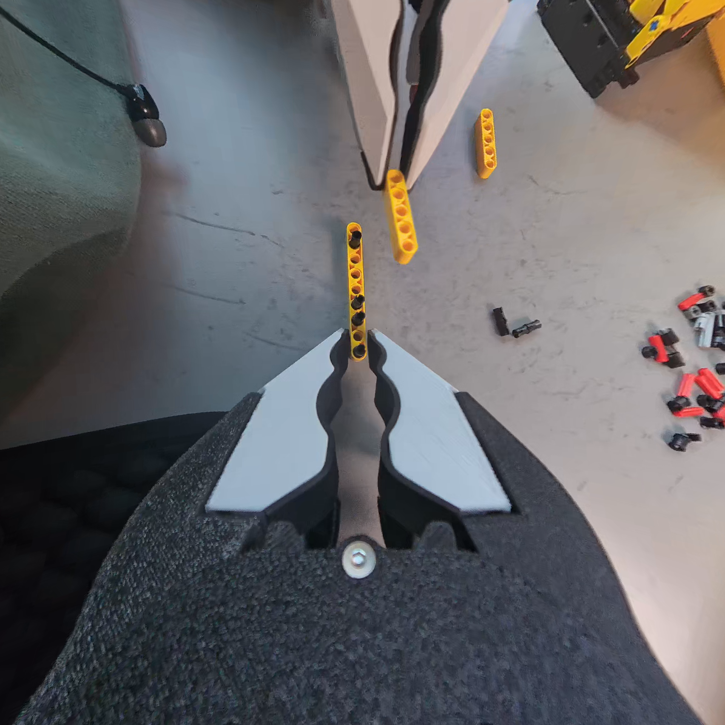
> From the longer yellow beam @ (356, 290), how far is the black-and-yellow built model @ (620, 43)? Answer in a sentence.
The actual distance between the longer yellow beam @ (356, 290) and the black-and-yellow built model @ (620, 43) is close to 222 mm.
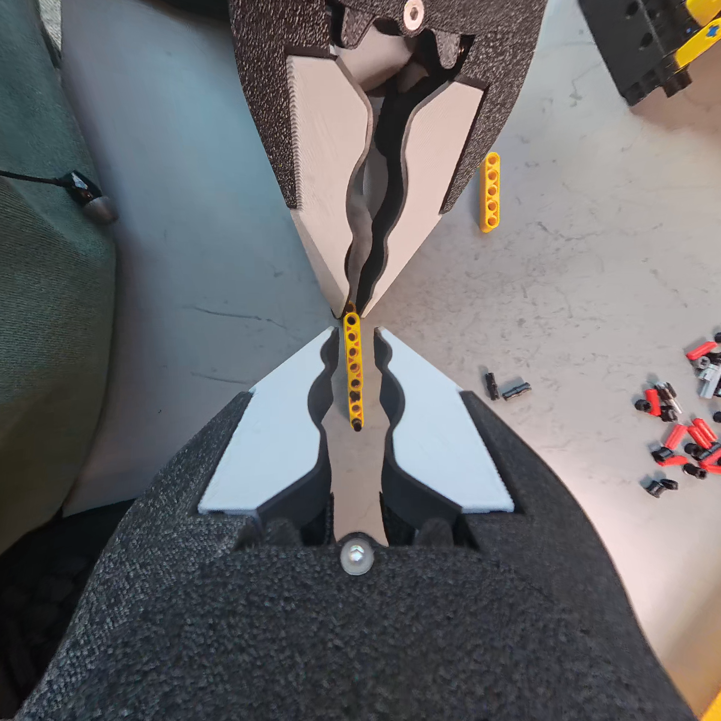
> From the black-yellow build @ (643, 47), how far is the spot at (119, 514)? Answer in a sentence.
The actual distance between the black-yellow build @ (643, 47) and the spot at (119, 514) is close to 367 mm.
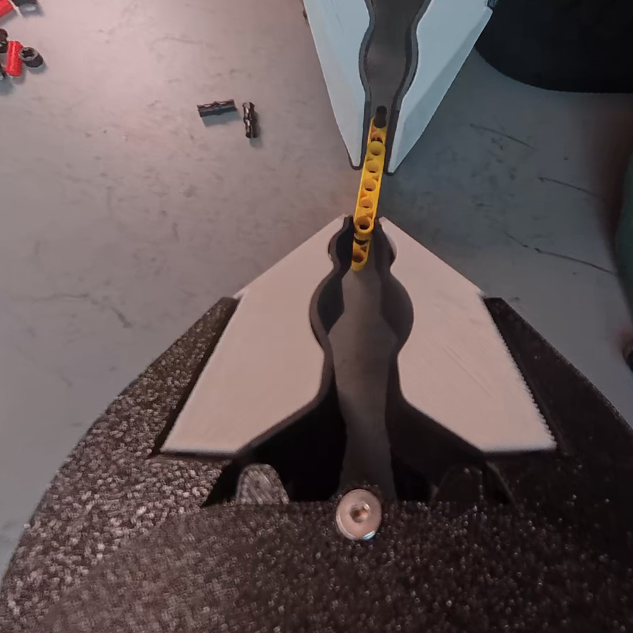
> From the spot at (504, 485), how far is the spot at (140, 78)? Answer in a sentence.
The actual distance between the spot at (504, 485) and the spot at (140, 78) is close to 206 mm.
